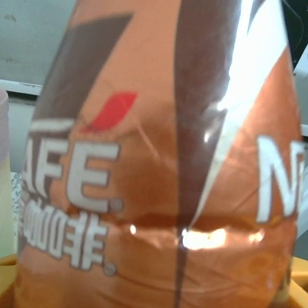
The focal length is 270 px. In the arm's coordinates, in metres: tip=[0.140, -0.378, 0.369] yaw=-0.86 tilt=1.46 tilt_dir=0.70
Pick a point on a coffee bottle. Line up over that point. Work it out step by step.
Coffee bottle: at (159, 167)
Where the gripper would land: (141, 260)
Gap right in the image ≈ -0.001 m
Gap up in the image ≈ -0.018 m (measured parallel to the ground, though from here the point appears above the landing spot)
Image right, in the arm's axes = (cos(yaw), sin(yaw)) = (cos(-0.86), sin(-0.86)) = (0.652, -0.758)
Image up, in the arm's axes = (-sin(yaw), cos(yaw)) = (0.758, 0.652)
Move = gap right · image right + gap up · image up = -0.001 · (0.652, -0.758) + (-0.018) · (0.758, 0.652) = (-0.014, -0.011) m
Target = tip + move = (0.140, -0.378) + (-0.014, -0.011) = (0.126, -0.389) m
Length of the move = √((-0.014)² + (-0.011)²) = 0.018 m
Lined up to begin with (within 0.02 m)? 0.018 < 0.02, so yes
